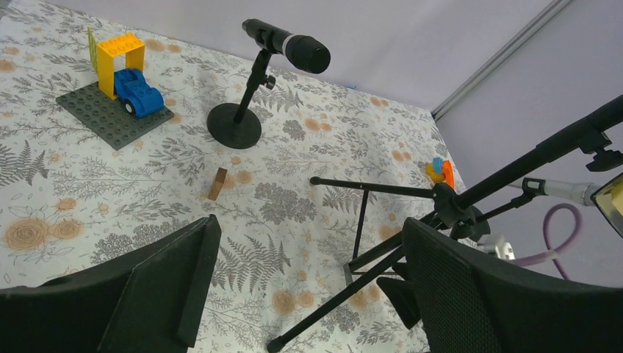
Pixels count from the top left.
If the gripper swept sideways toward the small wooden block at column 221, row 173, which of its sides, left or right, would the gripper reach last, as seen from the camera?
left
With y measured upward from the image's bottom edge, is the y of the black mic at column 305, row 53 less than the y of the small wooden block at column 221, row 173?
no
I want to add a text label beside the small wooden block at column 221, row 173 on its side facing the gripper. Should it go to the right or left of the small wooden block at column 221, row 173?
right
